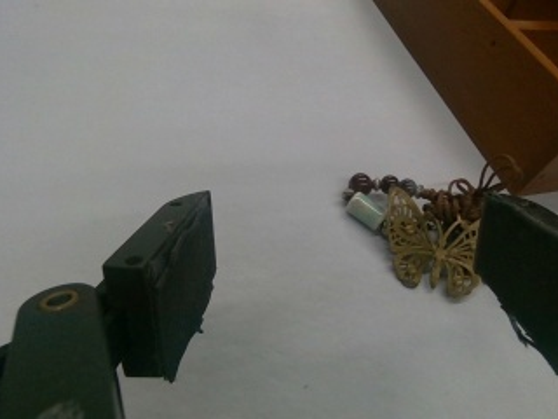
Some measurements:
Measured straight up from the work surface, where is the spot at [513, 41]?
4.8 cm
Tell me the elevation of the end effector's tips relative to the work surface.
3.2 cm
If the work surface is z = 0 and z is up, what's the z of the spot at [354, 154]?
0.0 cm
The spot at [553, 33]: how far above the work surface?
4.8 cm
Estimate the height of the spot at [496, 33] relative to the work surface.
4.5 cm
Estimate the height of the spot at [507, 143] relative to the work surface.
1.5 cm
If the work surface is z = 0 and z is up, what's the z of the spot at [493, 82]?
2.9 cm
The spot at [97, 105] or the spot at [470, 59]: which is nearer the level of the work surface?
the spot at [97, 105]
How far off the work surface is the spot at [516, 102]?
3.1 cm
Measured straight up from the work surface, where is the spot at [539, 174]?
1.6 cm
